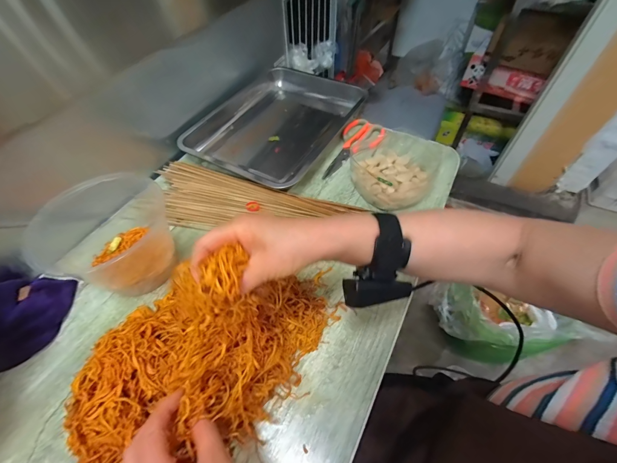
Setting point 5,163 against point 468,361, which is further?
point 468,361

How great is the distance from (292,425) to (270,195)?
36.2cm

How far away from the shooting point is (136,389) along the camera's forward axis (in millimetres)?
336

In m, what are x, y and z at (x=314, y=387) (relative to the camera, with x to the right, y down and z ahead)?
(0.008, 0.200, 0.372)

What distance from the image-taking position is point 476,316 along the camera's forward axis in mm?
706

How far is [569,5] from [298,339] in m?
1.512

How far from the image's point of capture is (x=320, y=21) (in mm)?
1015

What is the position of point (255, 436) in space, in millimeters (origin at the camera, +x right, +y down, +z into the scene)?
(-63, 241, 342)

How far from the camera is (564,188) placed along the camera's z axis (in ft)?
3.964

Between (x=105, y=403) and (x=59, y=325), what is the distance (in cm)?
18.9

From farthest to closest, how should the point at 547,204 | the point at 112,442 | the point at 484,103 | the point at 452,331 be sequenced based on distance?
the point at 484,103, the point at 547,204, the point at 452,331, the point at 112,442

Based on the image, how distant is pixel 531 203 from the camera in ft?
4.031

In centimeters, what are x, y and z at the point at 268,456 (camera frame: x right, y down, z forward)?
(-4.6, 25.8, 33.3)

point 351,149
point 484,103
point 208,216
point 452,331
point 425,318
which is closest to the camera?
point 208,216

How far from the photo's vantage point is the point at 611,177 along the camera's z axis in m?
1.135

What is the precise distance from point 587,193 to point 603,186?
0.054m

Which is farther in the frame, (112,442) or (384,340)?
(384,340)

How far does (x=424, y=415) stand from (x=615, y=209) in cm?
145.3

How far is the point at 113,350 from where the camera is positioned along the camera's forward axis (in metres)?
0.340

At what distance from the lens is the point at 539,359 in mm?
884

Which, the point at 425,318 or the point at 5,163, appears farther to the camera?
the point at 425,318

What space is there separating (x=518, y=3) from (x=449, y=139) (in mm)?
654

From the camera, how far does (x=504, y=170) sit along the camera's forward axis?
130.1 cm
